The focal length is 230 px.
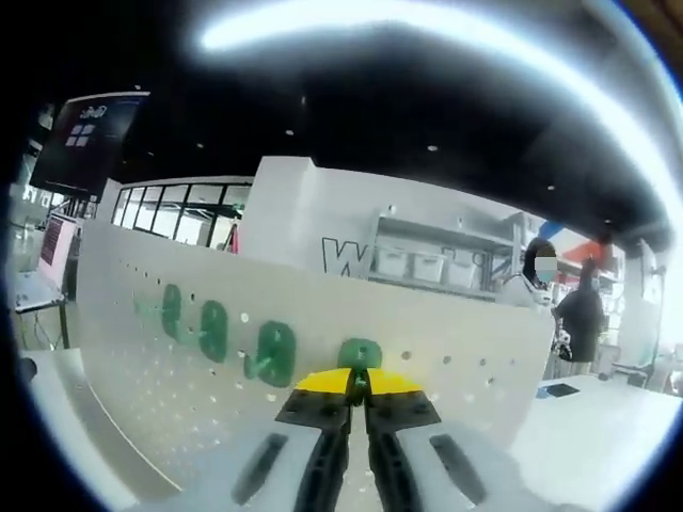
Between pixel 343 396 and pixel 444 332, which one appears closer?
pixel 343 396

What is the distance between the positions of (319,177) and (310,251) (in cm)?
99.3

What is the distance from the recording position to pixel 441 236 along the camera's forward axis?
2261 millimetres

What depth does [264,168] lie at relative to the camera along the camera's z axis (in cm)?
271.9

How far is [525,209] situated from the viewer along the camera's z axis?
249.6cm

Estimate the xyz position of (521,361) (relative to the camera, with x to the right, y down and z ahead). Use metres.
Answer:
(0.117, 0.070, 0.115)

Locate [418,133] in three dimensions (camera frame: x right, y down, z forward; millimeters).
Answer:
(658, -1305, 1977)

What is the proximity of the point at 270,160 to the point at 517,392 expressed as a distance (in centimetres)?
326.2

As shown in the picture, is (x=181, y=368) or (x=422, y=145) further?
(x=422, y=145)

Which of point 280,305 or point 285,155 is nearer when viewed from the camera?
point 280,305

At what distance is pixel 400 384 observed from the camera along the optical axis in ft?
0.30

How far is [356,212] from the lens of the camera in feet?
8.75

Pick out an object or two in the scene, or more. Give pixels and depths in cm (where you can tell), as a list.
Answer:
- green hook [359, 355]: 12.4 cm
- white pegboard [138, 319]

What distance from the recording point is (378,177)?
271.0 centimetres

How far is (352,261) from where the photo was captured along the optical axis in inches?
101.89

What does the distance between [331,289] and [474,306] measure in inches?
3.48

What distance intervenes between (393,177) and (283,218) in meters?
1.45

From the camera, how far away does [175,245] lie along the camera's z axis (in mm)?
144
